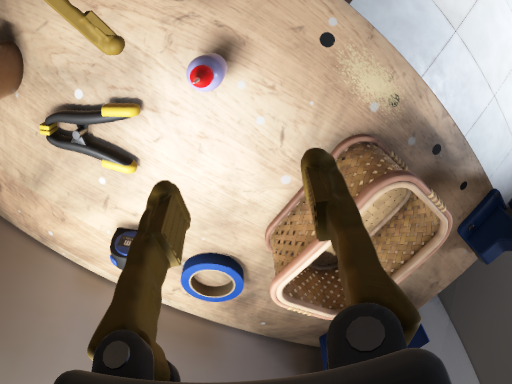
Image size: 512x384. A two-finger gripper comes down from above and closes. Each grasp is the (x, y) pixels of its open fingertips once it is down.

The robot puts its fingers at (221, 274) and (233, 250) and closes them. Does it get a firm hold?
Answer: Yes

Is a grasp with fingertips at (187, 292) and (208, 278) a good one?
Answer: Yes

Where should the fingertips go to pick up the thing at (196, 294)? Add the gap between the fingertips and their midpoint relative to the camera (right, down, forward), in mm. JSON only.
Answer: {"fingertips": [[176, 271], [199, 274]], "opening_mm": 42, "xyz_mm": [-123, 145, 450]}

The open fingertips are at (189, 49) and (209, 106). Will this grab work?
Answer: Yes

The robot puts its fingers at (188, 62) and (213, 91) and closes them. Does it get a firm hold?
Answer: Yes

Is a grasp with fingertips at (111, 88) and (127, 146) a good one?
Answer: No

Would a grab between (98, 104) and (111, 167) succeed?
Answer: Yes

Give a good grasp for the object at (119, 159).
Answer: [[88, 100], [99, 162]]

